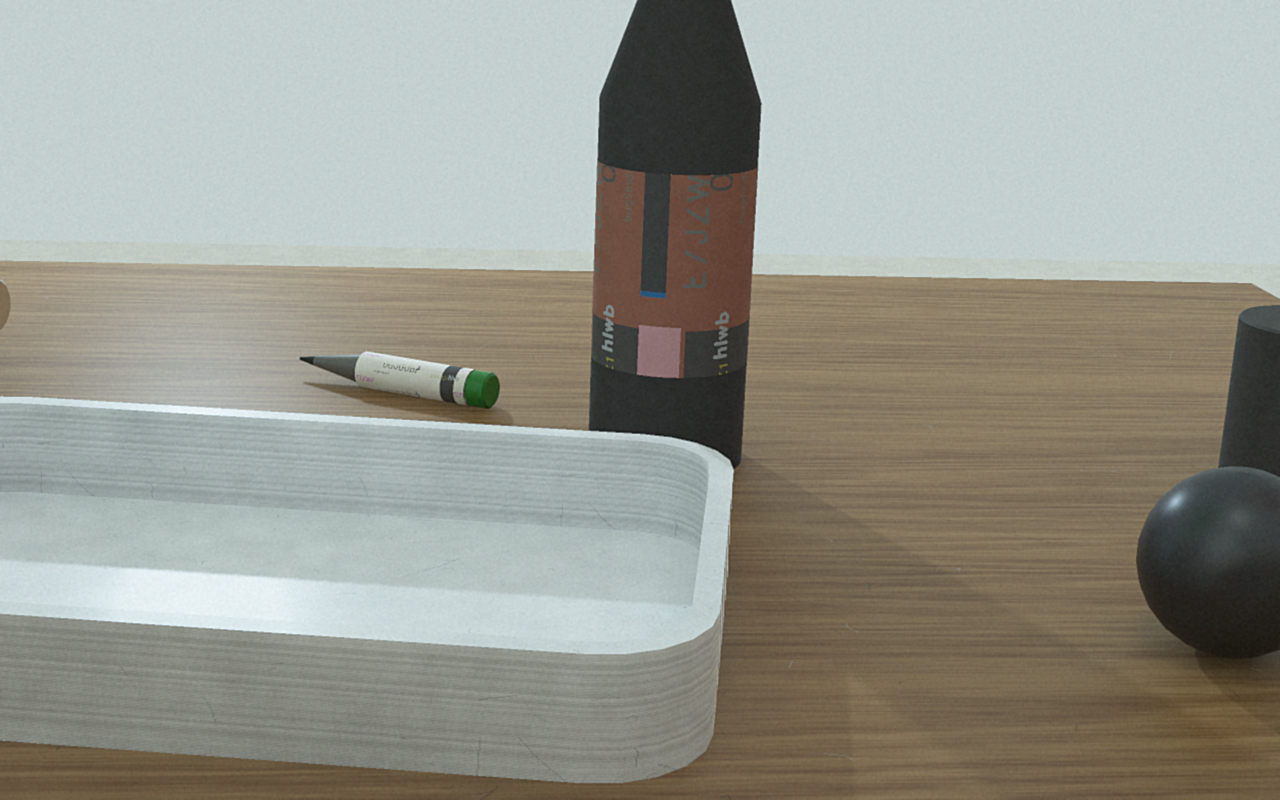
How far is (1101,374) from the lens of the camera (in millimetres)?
850

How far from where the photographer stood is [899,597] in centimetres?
58.0

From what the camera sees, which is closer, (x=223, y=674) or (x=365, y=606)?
(x=223, y=674)

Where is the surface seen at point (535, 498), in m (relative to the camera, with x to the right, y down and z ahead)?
(-0.036, 0.034, 0.619)

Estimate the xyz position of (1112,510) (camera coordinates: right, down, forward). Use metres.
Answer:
(0.173, 0.041, 0.668)

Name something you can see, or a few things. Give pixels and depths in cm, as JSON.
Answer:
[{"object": "ball", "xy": [1216, 561], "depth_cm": 51.8}]

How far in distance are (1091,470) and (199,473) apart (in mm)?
339

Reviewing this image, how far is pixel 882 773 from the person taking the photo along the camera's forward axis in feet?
1.53

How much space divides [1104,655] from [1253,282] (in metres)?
5.03

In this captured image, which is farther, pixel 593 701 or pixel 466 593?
pixel 466 593

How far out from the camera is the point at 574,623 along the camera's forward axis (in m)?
0.54

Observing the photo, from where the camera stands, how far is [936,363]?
85.8 centimetres

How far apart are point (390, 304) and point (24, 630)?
48.4 centimetres

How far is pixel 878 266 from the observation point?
5.29 m

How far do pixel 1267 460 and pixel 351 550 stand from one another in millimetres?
343

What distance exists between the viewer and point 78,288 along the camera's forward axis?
934 mm

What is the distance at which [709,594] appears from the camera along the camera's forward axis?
485 mm

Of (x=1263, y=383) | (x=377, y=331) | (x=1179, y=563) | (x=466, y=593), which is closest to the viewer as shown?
(x=1179, y=563)
